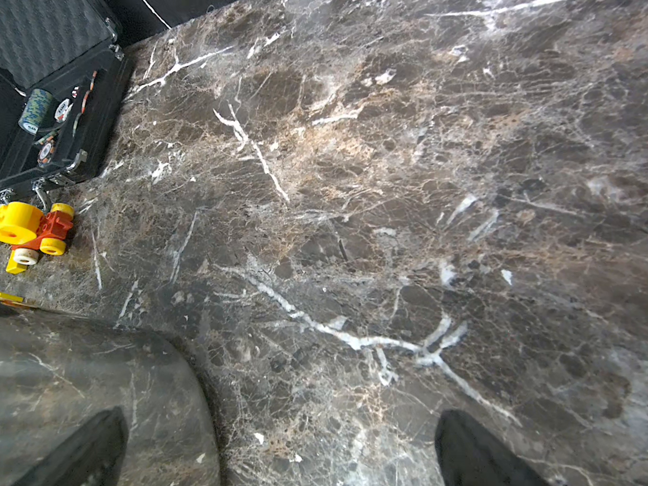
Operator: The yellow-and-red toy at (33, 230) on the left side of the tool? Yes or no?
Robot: yes
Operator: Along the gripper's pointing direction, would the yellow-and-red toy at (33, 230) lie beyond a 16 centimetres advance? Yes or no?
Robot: yes
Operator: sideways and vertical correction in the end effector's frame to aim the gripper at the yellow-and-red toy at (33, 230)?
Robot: left 31.0 centimetres, then down 8.4 centimetres
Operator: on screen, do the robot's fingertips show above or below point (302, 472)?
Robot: above
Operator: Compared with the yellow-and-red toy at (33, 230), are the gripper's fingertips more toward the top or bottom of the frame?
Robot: bottom
